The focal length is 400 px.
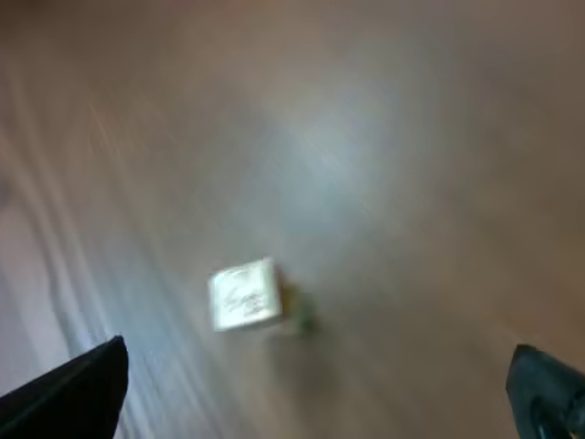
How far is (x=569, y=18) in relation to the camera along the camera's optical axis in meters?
0.297

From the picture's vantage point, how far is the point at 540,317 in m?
0.228

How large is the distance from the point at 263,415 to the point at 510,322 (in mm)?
163

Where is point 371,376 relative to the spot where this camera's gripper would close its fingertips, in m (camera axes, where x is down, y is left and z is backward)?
(0.063, -0.043, -0.148)

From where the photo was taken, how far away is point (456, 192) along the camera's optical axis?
270 millimetres

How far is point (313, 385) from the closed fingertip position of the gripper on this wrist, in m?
0.170

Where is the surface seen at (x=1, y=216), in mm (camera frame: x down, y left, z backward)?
(-3, 265, -376)

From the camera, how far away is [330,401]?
0.798 feet

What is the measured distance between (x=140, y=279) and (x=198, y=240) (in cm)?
5.3

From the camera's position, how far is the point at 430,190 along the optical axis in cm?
27.6

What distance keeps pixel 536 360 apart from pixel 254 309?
12.5 cm

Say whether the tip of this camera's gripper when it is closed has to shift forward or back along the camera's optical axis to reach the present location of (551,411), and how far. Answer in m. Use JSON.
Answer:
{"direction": "back", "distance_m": 0.020}

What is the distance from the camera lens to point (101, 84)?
408 millimetres

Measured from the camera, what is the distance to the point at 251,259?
29.3 cm

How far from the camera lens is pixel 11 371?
0.313m

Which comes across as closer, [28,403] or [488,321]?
[28,403]

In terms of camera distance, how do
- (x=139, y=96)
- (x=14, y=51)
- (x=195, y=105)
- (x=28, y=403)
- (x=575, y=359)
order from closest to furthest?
(x=28, y=403)
(x=575, y=359)
(x=195, y=105)
(x=139, y=96)
(x=14, y=51)

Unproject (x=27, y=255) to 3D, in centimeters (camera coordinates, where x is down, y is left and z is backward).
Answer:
(3.1, 22.6, -35.1)

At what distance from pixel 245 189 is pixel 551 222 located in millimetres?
219

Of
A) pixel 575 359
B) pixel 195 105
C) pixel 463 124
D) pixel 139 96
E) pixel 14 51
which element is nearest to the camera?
pixel 575 359

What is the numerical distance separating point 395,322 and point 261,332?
0.090 m

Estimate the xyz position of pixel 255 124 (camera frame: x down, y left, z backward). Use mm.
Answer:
(-80, 31, -338)

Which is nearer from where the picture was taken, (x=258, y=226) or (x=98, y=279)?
(x=258, y=226)

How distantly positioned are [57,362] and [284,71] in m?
0.295

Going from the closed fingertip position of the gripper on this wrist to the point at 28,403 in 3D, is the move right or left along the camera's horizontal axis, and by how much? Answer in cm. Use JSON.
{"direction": "left", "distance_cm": 5.0}

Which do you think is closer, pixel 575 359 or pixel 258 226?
pixel 575 359

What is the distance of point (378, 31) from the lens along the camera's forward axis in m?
0.342
